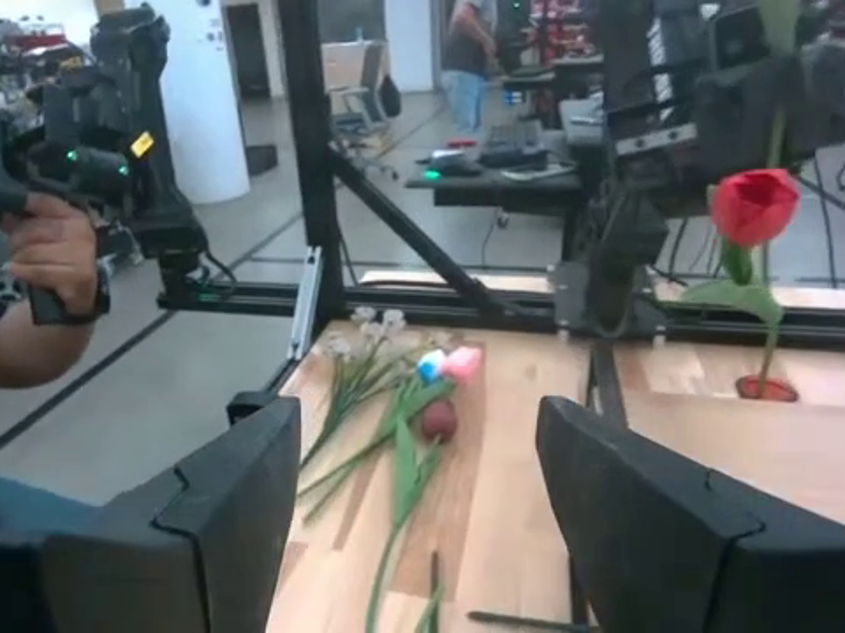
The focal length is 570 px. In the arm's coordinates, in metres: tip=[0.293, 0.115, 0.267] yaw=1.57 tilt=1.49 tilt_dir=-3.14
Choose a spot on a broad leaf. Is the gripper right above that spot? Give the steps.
Broad leaf: pixel (719, 292)
Where the gripper would land: below the picture
Error right in the picture ≈ 0.195 m
Error up in the picture ≈ 0.220 m
Picture right, in the arm's axes = (cos(yaw), sin(yaw)) = (cos(1.57), sin(1.57)) = (0.001, 1.000)
Picture up, in the arm's axes = (-sin(yaw), cos(yaw)) = (-1.000, 0.001)
Move = error right × picture right + error up × picture up = 0.195 × (0.001, 1.000) + 0.220 × (-1.000, 0.001) = (-0.220, 0.195) m
New position = tip + move = (0.293, 0.115) + (-0.220, 0.195) = (0.073, 0.310) m
Distance to move = √((-0.220)² + 0.195²) = 0.294 m
Lined up (within 0.02 m)? 0.294 ≥ 0.02, so no
